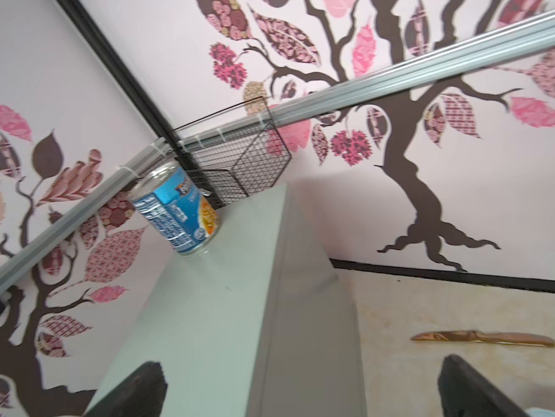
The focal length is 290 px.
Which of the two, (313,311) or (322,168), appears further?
(322,168)

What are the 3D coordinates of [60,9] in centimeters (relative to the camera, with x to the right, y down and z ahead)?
(-46.3, -39.8, 65.2)

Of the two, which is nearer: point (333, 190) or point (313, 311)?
point (313, 311)

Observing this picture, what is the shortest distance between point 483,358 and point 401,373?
138 millimetres

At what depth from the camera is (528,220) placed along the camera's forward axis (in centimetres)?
46.6

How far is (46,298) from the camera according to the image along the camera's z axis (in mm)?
626

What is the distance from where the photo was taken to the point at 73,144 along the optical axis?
66.2cm

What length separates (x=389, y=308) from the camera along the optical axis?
601 millimetres

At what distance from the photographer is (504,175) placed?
0.445 meters

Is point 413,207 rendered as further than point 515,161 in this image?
Yes

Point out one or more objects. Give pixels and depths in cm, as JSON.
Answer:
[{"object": "wooden knife", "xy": [482, 339], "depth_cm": 46.9}]

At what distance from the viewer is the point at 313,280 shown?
17.32 inches

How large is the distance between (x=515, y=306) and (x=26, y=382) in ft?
3.083

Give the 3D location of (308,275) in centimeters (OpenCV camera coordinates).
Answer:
(4.9, 9.5, 43.0)

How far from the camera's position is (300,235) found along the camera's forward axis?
439 millimetres

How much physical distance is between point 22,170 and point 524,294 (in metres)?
0.978

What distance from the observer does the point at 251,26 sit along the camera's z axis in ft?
1.635

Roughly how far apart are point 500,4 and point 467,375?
1.381ft
